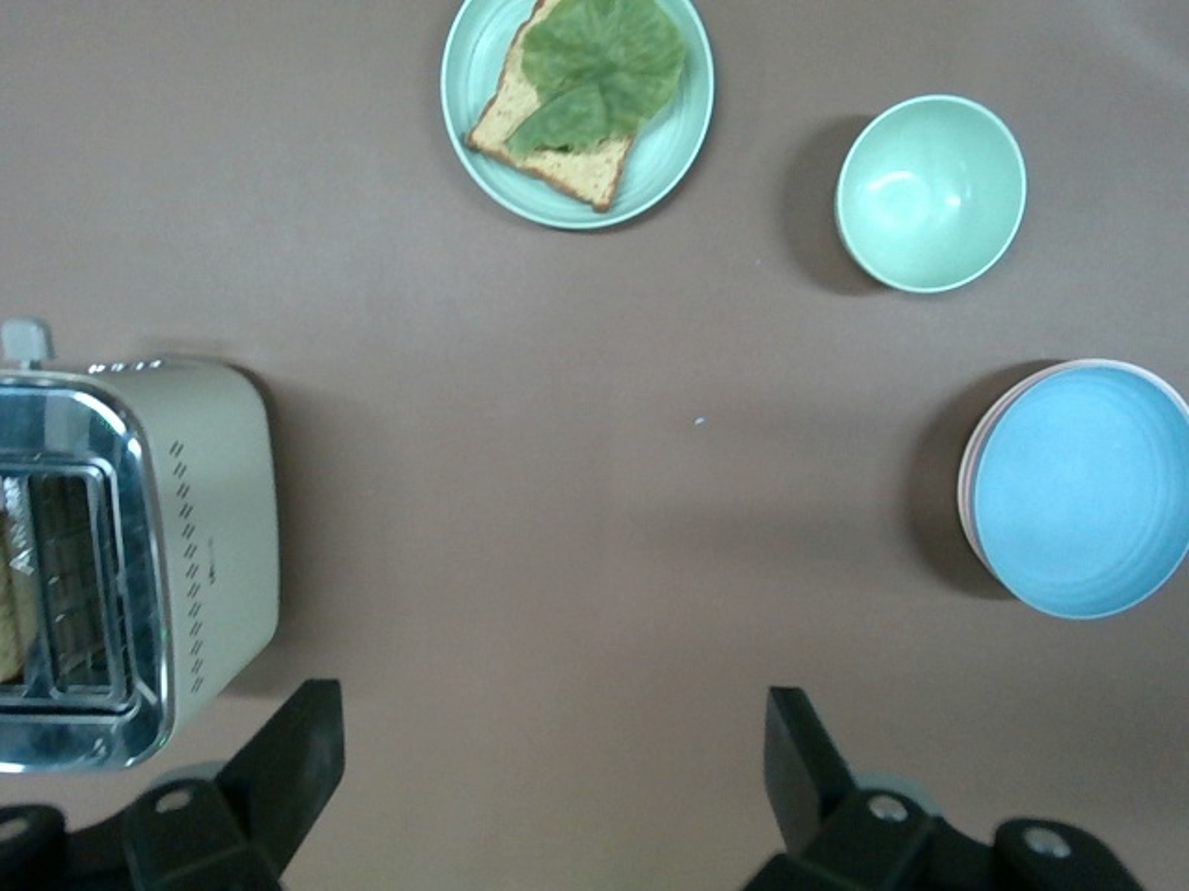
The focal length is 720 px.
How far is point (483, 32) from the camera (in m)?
0.530
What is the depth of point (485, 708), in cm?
63.1
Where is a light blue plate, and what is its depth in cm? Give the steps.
Position in the image: (1080, 492)
Edge pixels: (1079, 362), (1079, 617)
Size in the image = 617 - 362 = 255 px
True size ≈ 20.6 cm
Distance = focal length * true size / size in the image = 720 * 20.6 / 255 = 58.2 cm
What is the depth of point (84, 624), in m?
0.450
